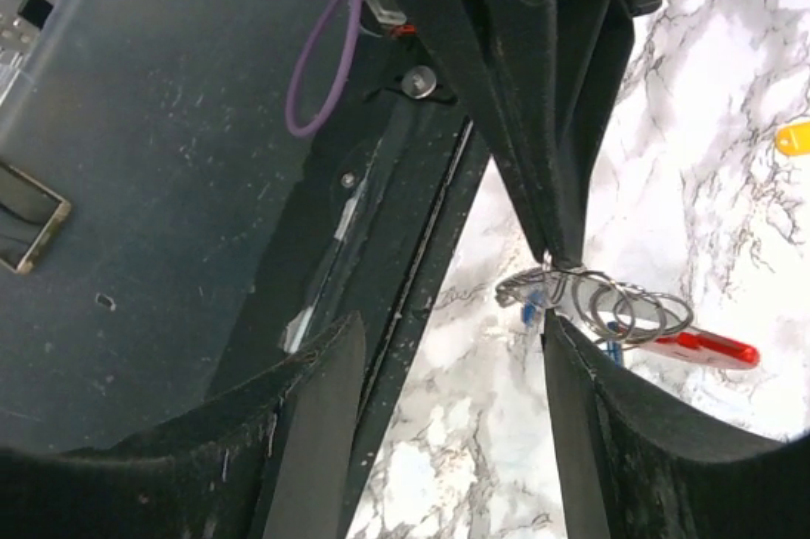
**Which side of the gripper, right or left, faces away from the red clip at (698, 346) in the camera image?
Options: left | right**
left

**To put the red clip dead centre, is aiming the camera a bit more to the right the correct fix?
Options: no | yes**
yes

